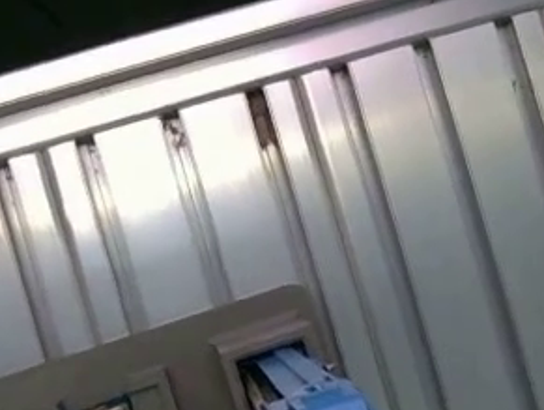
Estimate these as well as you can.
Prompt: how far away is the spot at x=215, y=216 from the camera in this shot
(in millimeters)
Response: Approximately 336 mm.

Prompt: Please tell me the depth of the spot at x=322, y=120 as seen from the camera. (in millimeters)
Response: Looks like 346 mm.

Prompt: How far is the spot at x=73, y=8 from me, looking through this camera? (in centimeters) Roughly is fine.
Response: It's roughly 114 cm from the lens.

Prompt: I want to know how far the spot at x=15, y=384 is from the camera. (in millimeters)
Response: 309 mm from the camera.

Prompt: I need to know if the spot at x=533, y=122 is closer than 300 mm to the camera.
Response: No

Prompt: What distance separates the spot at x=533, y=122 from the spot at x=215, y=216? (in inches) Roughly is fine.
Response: About 6 in apart.

